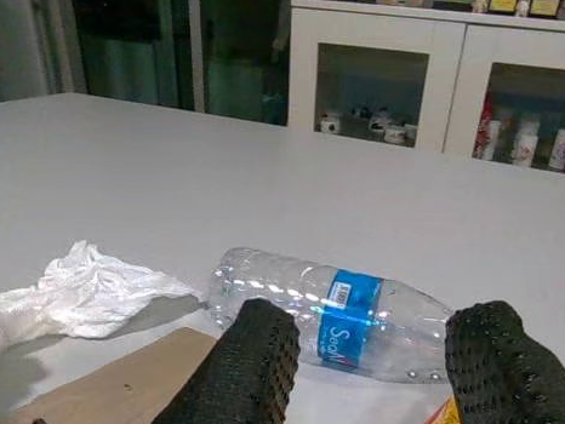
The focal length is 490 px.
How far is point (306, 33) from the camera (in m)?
0.998
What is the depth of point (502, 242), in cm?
42.9
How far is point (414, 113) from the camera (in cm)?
103.8
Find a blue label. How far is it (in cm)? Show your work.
Location: (349, 308)
Opposite edges: (336, 362), (358, 274)
Size in pixels = sqrt((358 - 336)^2 + (362 - 274)^2) = 91 px
Real size ≈ 4.7 cm
Distance = focal length * real size / size in pixels = 490 * 4.7 / 91 = 25.3 cm
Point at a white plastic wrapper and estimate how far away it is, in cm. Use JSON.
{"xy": [87, 293], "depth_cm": 28.2}
